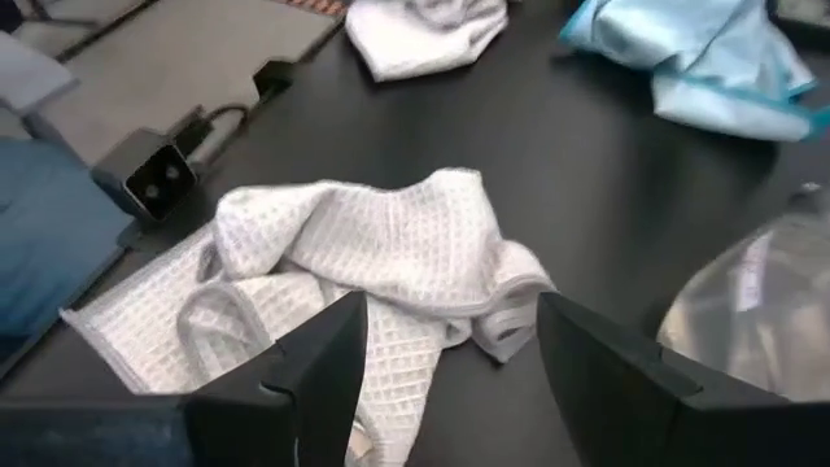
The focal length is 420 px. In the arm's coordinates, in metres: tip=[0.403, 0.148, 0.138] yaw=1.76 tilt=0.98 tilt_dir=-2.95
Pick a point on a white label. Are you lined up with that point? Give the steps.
White label: pixel (750, 270)
Where the gripper would land if lowered straight down: (438, 422)
Error right in the image ≈ 0.136 m
Error up in the image ≈ 0.047 m
Image right, in the arm's axes = (cos(yaw), sin(yaw)) = (cos(1.76), sin(1.76)) = (-0.188, 0.982)
Image up, in the arm's axes = (-sin(yaw), cos(yaw)) = (-0.982, -0.188)
Move = error right × image right + error up × image up = 0.136 × (-0.188, 0.982) + 0.047 × (-0.982, -0.188) = (-0.072, 0.125) m
Target = tip + move = (0.403, 0.148) + (-0.072, 0.125) = (0.331, 0.273) m
Distance to move = √((-0.072)² + 0.125²) = 0.144 m
Lined up (within 0.02 m)? 0.144 ≥ 0.02, so no
